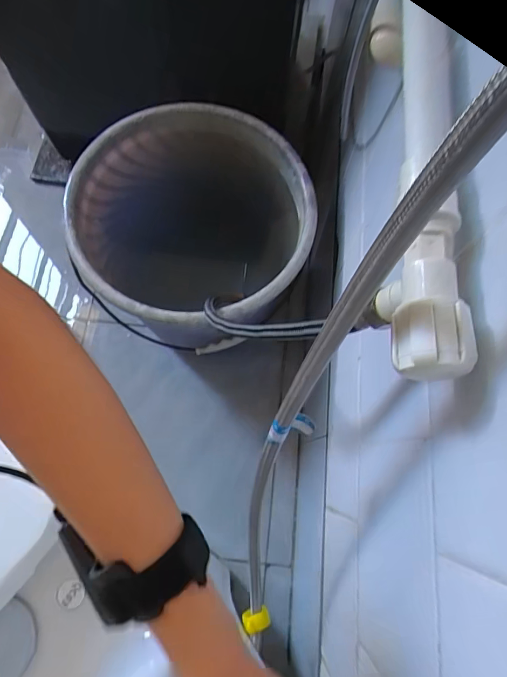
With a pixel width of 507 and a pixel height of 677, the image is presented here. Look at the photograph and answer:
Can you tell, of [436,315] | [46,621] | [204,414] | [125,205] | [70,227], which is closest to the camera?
[436,315]

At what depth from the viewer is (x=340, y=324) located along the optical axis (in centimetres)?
20.8

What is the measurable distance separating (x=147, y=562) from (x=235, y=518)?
22.96 inches

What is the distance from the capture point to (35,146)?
128.1 centimetres

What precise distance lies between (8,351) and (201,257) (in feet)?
3.62

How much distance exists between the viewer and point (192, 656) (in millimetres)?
211

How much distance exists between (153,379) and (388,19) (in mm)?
681

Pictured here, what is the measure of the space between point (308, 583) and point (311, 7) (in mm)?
1872

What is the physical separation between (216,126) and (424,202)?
555 mm

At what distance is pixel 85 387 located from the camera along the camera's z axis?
0.683ft

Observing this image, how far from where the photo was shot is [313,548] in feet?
2.32

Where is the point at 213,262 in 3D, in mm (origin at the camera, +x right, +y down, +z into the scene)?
(-124, -236, 1263)

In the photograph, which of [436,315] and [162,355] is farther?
[162,355]

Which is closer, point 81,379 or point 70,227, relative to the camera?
point 81,379

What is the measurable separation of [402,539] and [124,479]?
0.616 feet

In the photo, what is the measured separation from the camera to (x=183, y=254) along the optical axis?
123.2 cm

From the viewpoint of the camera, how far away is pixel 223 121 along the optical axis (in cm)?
60.9

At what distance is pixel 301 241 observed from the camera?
53.0 centimetres

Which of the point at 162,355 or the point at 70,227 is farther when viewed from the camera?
the point at 162,355

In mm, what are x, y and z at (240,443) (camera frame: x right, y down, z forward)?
(-25, 197, 766)

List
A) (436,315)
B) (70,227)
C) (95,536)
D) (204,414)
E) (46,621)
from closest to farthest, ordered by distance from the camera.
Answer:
1. (436,315)
2. (95,536)
3. (46,621)
4. (70,227)
5. (204,414)

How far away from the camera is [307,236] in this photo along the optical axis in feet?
1.76

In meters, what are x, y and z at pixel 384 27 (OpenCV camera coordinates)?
(0.105, -0.250, 0.328)
